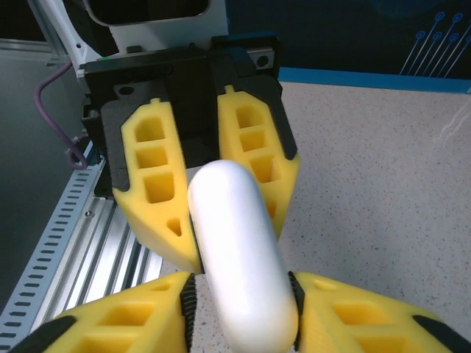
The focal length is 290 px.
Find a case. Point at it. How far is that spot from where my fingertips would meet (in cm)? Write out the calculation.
Where the fingertips would meet: pixel (240, 286), depth ≈ 9.3 cm
Case: pixel (235, 235), depth ≈ 8.0 cm
Ahead = object depth − fingertip depth = 8.0 − 9.3 = -1.3 cm
Right of the fingertips ≈ -0.2 cm
Down from the fingertips ≈ -1.9 cm
Straight-line distance = √(ahead² + right² + down²) = √((-1.3)² + (-0.2)² + (-1.9)²) = 2.3 cm
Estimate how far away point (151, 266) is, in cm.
37.7
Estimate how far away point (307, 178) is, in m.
0.48
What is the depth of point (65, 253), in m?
0.38
